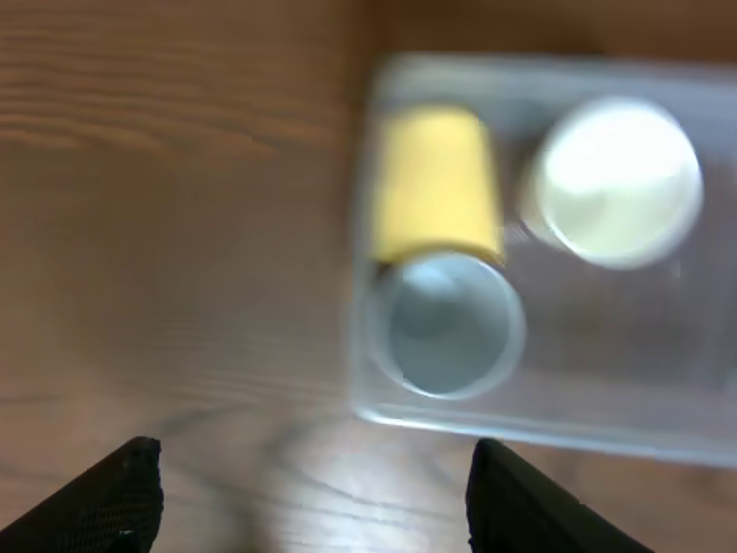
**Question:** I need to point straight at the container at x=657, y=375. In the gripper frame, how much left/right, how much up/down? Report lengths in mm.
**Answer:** right: 248 mm, down: 143 mm

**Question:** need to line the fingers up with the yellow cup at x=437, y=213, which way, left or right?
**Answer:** right

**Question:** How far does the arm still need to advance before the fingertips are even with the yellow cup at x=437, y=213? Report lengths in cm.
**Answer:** 20 cm

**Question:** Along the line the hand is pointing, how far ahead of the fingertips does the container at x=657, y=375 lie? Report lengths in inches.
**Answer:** 9 in

